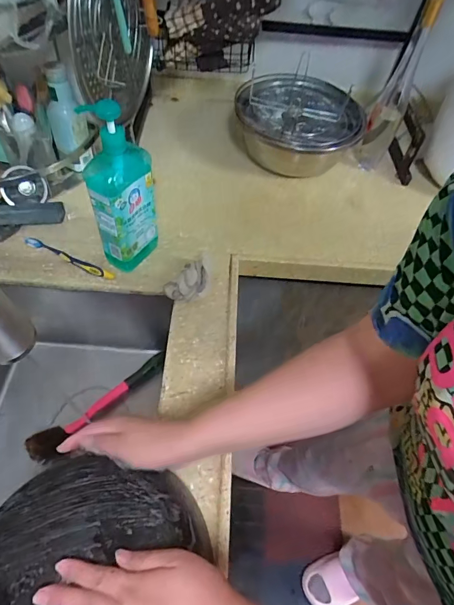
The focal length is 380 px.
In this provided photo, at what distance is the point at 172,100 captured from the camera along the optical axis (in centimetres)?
100.9

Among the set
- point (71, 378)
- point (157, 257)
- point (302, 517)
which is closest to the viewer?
point (157, 257)

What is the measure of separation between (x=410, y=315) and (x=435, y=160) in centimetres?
71.0

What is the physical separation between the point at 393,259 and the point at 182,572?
61.9 centimetres

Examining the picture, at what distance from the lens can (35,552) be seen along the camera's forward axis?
0.388m

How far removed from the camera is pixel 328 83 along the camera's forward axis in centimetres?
90.1

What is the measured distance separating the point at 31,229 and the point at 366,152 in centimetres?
74.5

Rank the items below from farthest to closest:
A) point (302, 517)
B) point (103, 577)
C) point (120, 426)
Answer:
point (302, 517) → point (120, 426) → point (103, 577)

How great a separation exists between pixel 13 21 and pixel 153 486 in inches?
25.30

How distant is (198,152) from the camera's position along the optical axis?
94.1cm

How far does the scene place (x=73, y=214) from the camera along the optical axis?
2.561 feet

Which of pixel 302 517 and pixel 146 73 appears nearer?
pixel 146 73

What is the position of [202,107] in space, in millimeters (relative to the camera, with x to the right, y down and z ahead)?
(-65, -510, 1000)

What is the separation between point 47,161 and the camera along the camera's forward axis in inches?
31.65

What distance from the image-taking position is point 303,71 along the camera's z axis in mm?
890

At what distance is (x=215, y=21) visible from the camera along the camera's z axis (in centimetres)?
75.8

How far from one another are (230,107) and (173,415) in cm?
82.0

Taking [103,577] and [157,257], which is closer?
[103,577]

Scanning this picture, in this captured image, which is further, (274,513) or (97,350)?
(274,513)

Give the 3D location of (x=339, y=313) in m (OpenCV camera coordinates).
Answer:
(0.264, 0.025, 0.894)

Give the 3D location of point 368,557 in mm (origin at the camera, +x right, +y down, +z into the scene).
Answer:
(378, 684, 1024)

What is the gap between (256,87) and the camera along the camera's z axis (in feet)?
2.870

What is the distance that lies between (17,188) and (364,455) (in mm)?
804
